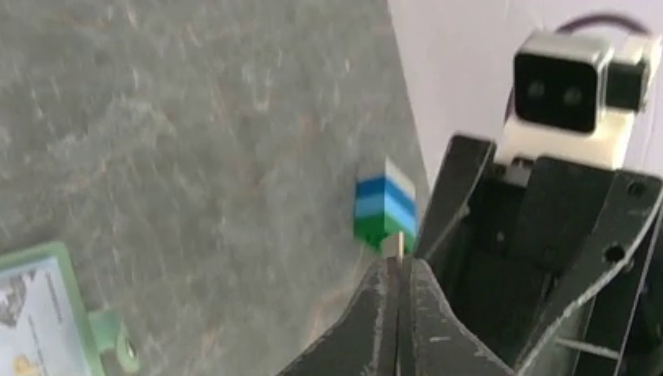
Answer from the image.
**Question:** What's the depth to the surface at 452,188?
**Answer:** Approx. 31.5cm.

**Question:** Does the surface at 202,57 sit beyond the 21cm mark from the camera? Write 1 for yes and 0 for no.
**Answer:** 1

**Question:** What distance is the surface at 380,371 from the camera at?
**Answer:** Approx. 8.8cm.

